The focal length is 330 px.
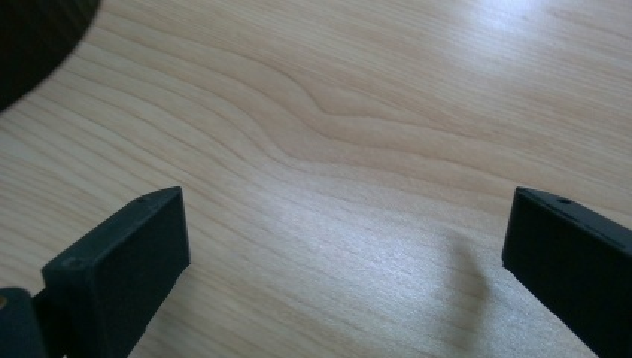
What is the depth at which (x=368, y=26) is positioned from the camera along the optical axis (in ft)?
0.513

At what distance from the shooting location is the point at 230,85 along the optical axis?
141 millimetres

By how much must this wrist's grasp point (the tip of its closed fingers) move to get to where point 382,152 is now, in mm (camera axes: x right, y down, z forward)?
(17, -16, 13)

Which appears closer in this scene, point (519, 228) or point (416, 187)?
point (519, 228)

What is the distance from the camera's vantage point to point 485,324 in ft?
0.324

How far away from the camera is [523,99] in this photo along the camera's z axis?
0.136 metres

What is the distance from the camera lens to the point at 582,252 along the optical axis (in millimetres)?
64

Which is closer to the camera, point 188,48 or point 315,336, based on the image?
point 315,336

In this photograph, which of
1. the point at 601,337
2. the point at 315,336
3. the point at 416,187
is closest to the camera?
the point at 601,337

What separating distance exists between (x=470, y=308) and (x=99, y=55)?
18.6cm

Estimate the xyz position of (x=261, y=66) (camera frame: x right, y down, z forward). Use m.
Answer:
(-0.024, -0.051, 0.146)

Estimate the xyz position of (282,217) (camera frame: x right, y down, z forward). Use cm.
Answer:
(-1.2, 1.4, 11.5)

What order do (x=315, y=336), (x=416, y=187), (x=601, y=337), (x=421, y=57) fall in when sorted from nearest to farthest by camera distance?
(x=601, y=337), (x=315, y=336), (x=416, y=187), (x=421, y=57)

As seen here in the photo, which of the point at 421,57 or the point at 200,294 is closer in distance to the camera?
the point at 200,294

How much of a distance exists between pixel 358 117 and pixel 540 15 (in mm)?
109

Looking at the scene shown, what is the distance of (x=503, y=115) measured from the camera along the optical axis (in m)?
0.132

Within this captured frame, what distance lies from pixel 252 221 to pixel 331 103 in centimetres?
5.9

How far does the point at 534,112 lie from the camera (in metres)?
0.133

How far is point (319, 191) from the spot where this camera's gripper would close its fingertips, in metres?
0.010

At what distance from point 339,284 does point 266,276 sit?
2.4 cm

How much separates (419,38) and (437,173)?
0.235 ft

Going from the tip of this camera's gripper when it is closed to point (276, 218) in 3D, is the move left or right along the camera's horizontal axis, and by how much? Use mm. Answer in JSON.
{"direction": "left", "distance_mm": 23}

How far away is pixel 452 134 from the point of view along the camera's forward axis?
0.421 feet

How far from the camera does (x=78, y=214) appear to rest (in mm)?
117

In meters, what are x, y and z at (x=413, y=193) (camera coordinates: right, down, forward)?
(0.036, 0.005, 0.118)

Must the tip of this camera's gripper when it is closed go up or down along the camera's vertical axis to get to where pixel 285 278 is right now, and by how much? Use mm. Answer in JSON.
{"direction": "down", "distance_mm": 26}

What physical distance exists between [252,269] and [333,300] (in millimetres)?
28
